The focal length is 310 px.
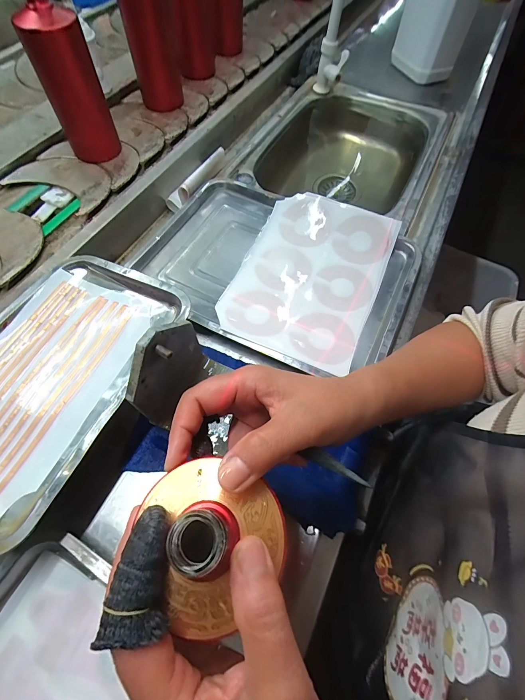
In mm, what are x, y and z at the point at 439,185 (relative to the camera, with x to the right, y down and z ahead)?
(325, -301, 576)

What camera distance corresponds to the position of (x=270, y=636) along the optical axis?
13.1 centimetres

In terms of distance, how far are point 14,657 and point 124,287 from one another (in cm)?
36.9

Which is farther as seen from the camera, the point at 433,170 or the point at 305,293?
the point at 433,170

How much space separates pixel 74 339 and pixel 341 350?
327 mm

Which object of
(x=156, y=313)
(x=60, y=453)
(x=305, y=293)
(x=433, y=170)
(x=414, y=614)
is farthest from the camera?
(x=433, y=170)

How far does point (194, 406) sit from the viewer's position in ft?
0.637

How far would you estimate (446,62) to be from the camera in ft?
2.397

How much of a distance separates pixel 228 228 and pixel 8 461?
16.79 inches

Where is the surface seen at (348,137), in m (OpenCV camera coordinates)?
(0.203, -0.504, 0.744)

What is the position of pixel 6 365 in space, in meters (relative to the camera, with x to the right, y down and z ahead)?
(-0.285, 0.018, 0.351)

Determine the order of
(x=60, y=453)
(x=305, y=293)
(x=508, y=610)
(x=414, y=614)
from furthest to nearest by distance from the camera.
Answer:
(x=305, y=293) → (x=60, y=453) → (x=414, y=614) → (x=508, y=610)

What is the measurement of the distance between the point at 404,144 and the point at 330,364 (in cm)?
64.9

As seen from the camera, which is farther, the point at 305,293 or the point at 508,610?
the point at 305,293

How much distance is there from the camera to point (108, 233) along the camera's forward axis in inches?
18.63

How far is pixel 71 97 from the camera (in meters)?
0.491

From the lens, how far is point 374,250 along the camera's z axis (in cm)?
48.9

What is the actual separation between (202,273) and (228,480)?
1.224ft

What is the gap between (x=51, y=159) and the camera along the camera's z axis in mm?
564

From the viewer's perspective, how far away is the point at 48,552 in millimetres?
298

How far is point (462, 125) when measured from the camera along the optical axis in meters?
0.680

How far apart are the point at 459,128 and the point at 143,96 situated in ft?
2.206

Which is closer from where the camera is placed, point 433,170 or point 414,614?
point 414,614
